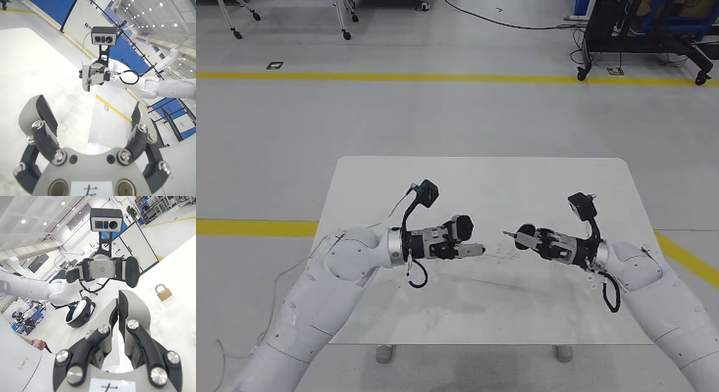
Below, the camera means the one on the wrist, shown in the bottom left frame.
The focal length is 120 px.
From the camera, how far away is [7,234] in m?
4.334

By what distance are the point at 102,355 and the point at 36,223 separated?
6.537 metres

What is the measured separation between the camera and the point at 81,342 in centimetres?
7.9

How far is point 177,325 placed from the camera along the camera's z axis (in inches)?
10.97

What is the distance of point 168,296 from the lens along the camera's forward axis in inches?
14.68

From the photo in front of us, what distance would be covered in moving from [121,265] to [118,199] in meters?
7.122

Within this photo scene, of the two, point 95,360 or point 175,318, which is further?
point 175,318

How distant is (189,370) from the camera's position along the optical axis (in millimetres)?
192

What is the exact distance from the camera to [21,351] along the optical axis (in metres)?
0.364

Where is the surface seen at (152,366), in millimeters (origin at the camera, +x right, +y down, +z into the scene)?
(30, 39, 57)

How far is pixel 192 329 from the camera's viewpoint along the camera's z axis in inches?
9.46

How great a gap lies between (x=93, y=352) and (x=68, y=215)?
7.290 metres

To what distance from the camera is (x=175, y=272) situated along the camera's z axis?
44.0 centimetres

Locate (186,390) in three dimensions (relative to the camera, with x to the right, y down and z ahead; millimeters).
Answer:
(161, 178, 174)

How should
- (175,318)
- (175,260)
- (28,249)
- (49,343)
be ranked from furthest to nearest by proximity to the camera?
(28,249), (49,343), (175,260), (175,318)

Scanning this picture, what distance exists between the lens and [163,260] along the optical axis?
575mm

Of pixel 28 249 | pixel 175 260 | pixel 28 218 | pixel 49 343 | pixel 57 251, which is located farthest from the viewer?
pixel 57 251

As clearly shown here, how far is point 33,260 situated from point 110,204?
15.900 feet

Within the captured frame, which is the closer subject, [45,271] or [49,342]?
[49,342]

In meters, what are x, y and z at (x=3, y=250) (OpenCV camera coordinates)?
(-3.705, -1.699, 4.747)

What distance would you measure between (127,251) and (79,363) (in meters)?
2.410

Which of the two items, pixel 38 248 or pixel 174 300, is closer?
pixel 174 300

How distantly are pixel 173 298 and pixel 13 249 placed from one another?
6387 mm
